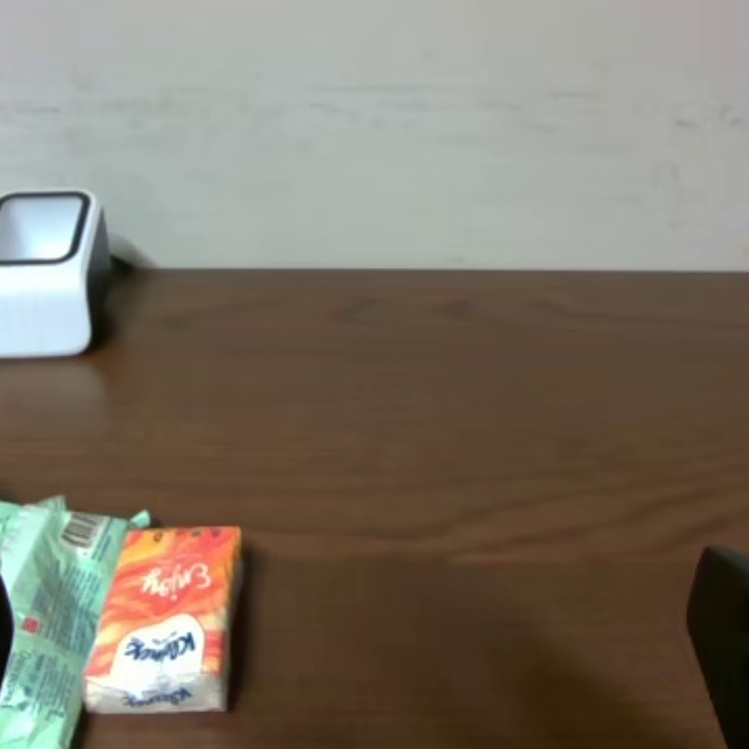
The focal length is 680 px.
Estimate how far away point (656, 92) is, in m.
0.535
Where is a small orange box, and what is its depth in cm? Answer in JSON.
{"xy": [157, 673], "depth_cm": 23.9}
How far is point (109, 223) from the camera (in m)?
0.593
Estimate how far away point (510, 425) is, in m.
0.403
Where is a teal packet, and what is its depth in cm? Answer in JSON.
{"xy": [48, 544], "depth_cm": 28.1}
